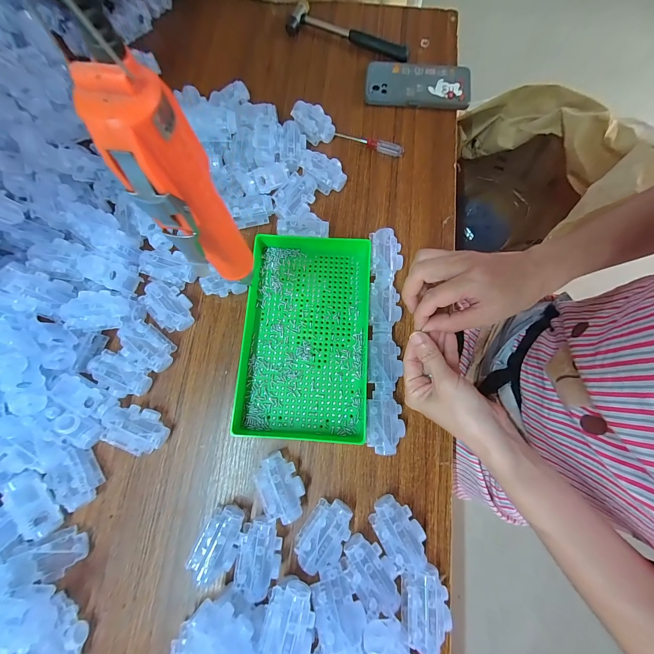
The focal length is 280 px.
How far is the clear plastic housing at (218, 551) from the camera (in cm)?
30.0
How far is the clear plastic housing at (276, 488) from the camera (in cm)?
31.5
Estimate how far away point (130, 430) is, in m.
0.32
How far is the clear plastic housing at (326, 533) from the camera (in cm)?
30.4
